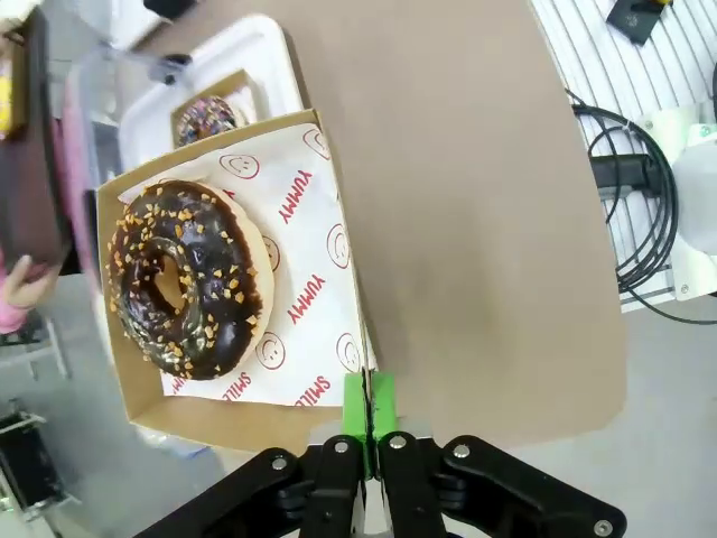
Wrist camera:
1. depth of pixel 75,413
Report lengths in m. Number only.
2.501
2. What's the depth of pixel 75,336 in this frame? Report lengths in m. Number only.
2.317
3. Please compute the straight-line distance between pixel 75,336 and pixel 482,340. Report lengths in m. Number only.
2.866
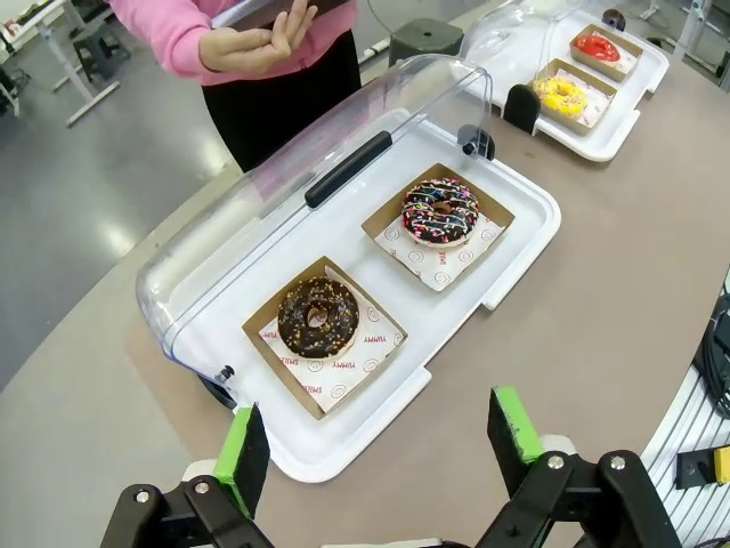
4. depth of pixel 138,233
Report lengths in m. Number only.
1.746
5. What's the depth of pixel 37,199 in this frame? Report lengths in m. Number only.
1.971
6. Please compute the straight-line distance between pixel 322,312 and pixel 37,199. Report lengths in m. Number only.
2.569
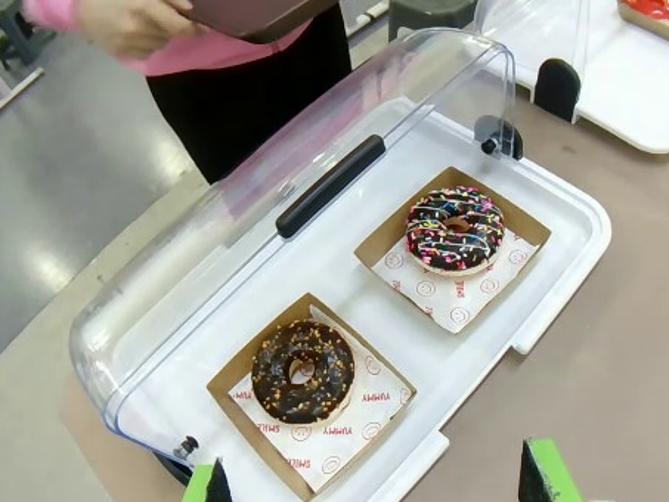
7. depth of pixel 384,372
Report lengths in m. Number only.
0.454
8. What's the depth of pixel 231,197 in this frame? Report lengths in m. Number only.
0.371
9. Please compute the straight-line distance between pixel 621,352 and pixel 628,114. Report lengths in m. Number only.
0.307
